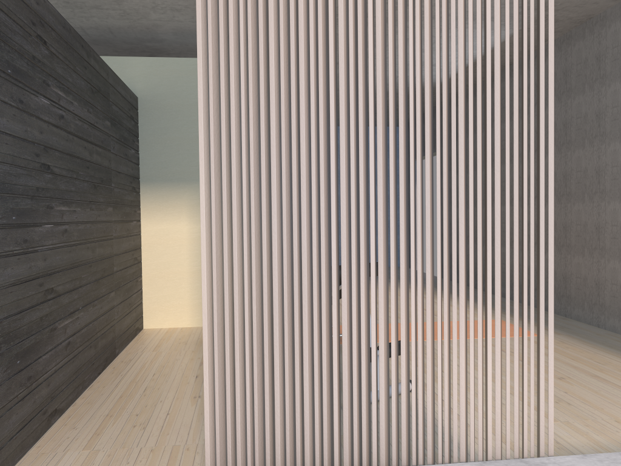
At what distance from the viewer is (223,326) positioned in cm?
162

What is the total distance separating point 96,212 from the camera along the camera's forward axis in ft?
11.6

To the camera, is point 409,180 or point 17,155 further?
point 409,180

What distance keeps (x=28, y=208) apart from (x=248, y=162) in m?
1.39

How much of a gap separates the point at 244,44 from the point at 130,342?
11.4ft

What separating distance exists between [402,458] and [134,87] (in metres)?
4.30

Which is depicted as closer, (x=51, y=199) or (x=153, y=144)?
(x=51, y=199)

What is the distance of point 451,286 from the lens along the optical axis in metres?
7.70

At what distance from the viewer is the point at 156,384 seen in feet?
10.9

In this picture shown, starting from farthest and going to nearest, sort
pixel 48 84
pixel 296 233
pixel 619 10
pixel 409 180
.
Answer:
pixel 409 180 → pixel 619 10 → pixel 48 84 → pixel 296 233

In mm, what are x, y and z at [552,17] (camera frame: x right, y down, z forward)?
(756, -671, 1679)

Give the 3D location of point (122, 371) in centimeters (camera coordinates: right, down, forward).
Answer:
(-127, 93, 363)

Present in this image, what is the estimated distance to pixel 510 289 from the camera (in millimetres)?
6396

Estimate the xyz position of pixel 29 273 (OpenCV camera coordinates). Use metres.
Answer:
(-1.28, 0.18, 2.44)

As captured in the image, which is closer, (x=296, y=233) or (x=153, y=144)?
(x=296, y=233)

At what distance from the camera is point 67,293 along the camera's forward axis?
2938mm

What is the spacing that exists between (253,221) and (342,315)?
0.39 meters

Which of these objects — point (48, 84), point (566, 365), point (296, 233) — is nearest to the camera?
point (296, 233)

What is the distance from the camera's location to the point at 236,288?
159 centimetres

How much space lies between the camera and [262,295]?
164 cm

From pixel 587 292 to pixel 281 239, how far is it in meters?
4.27

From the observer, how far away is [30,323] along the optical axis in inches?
95.9

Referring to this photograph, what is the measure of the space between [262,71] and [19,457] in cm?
195
